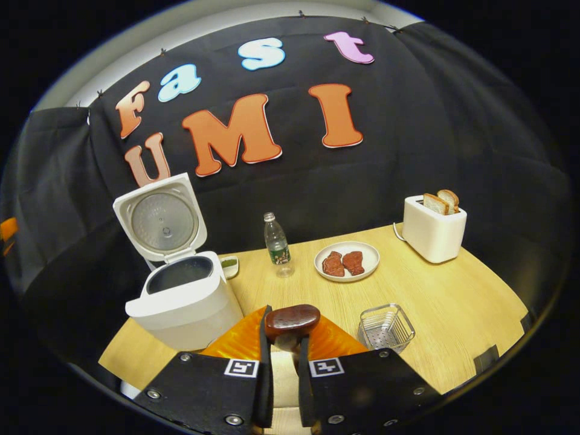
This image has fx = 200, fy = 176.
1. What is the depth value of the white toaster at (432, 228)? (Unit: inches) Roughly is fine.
16 in
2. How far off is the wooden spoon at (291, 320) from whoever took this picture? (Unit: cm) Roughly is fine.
9 cm
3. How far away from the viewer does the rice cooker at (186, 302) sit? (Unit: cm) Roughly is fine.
27 cm
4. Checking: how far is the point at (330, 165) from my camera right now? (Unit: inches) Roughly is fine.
28 in
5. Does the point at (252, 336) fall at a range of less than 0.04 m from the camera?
no
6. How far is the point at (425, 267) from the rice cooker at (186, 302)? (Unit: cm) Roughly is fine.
59 cm
